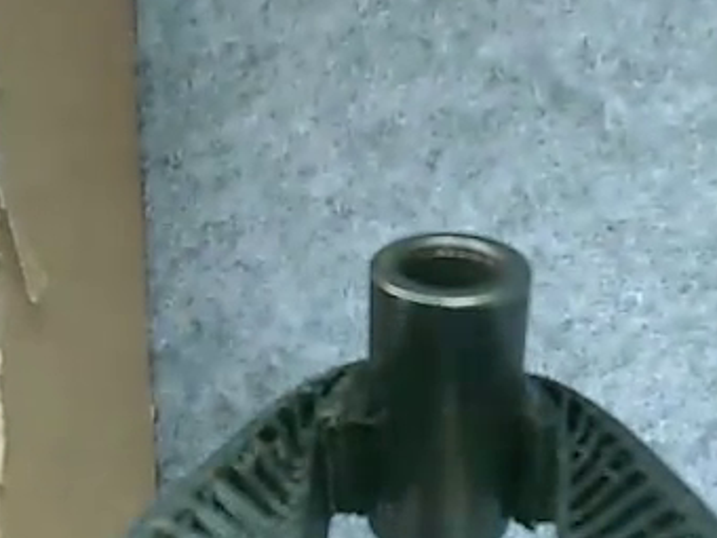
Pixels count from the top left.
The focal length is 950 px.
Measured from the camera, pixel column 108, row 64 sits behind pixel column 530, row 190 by 3.6 centimeters.
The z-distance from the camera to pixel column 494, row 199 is 19.4 centimeters.
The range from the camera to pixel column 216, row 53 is 23.1 centimeters.
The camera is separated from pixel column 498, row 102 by 19.7 centimeters.
